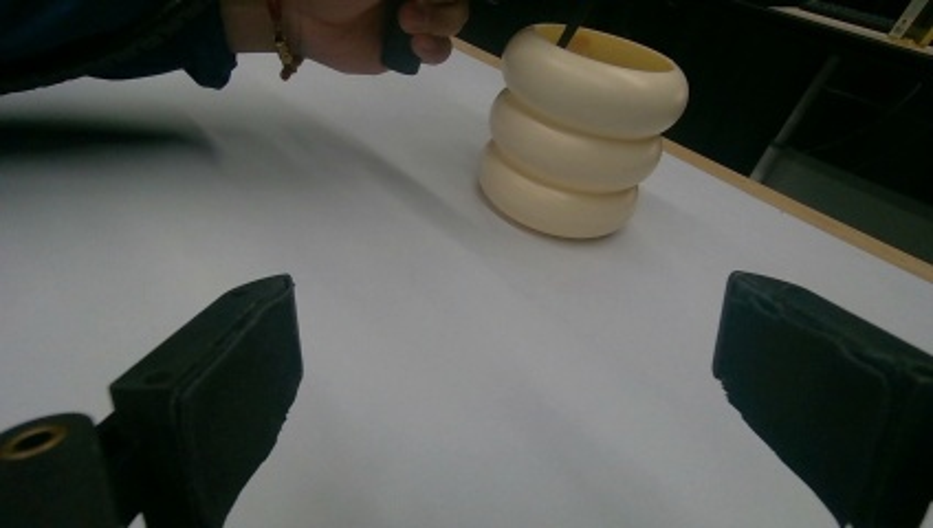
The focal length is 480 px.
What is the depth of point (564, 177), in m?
0.257
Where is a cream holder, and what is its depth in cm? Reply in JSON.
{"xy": [590, 100], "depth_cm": 23.1}
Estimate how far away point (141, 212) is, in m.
0.230
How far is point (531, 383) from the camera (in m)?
0.197
